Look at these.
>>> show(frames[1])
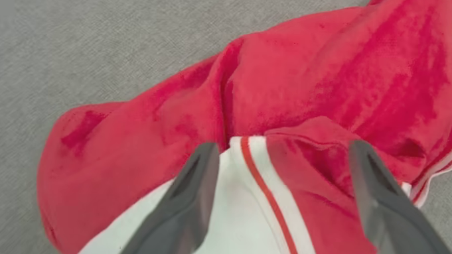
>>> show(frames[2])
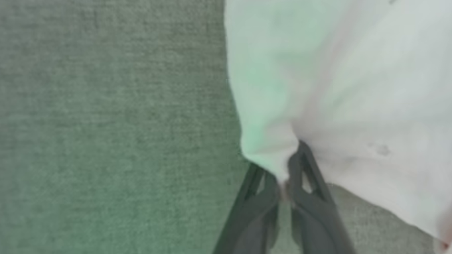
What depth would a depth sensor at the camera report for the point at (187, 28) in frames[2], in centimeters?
10.8
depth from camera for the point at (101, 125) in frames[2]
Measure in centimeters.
11.9
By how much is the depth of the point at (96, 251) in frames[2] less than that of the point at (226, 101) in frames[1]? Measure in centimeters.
8.3
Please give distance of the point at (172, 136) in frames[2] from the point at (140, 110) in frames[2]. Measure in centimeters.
1.4
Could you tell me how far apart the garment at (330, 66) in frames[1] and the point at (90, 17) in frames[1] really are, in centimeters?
19.5
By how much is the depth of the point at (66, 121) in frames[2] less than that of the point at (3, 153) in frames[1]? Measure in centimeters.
12.6
